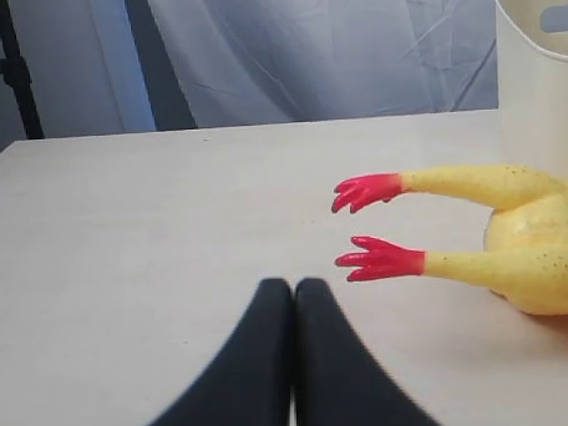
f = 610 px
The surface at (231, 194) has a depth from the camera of 22.7 in.
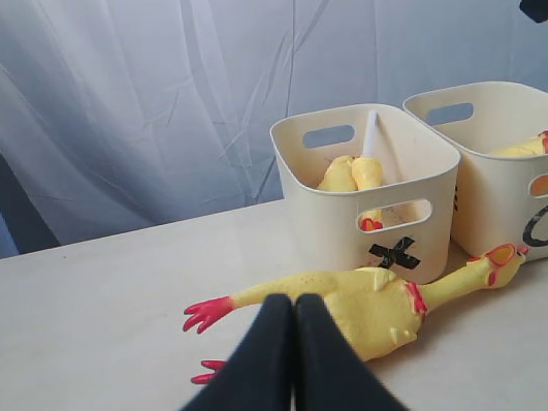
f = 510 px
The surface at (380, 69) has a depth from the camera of 34.5 in.
